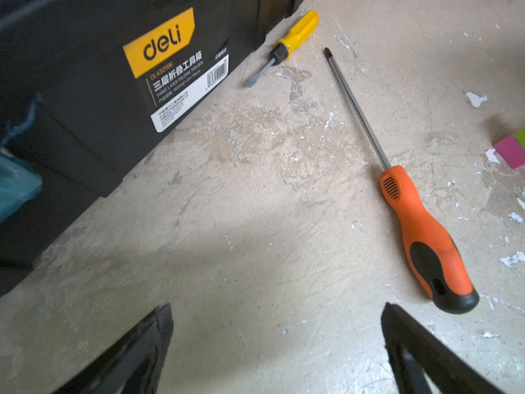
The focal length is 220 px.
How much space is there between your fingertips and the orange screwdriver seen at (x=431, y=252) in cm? Around 12.6 cm
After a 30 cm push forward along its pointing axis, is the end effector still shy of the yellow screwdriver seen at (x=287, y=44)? Nope
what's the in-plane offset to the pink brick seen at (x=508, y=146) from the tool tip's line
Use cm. Right 24.1 cm and up 2.4 cm
